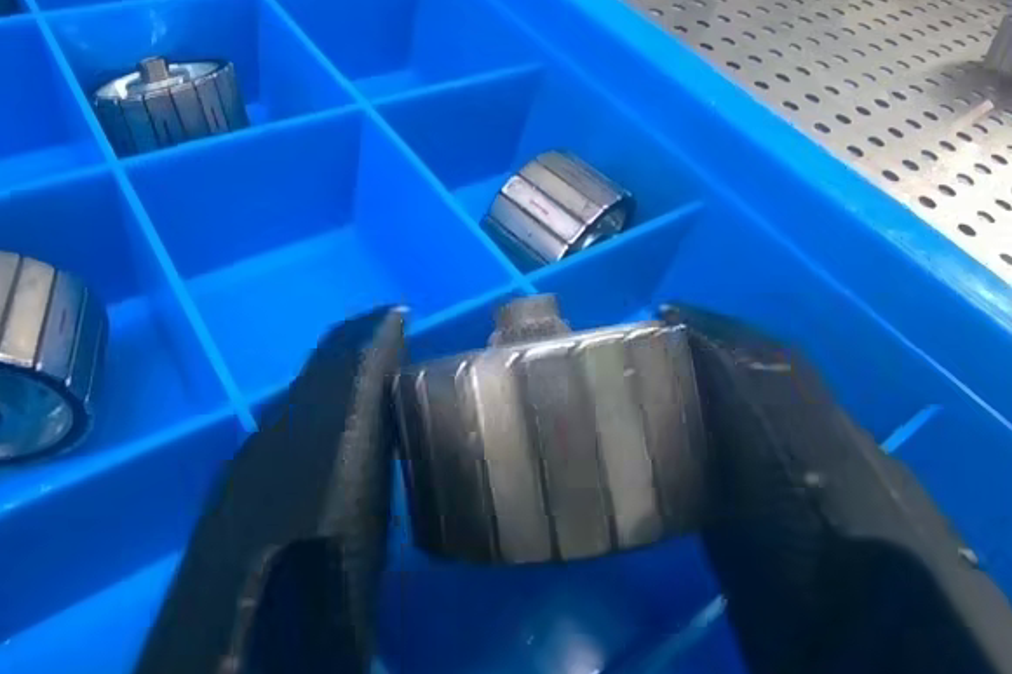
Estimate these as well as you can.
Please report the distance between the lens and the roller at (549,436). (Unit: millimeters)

That's 77 millimeters.

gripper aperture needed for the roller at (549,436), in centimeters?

3.7 centimeters, roughly.

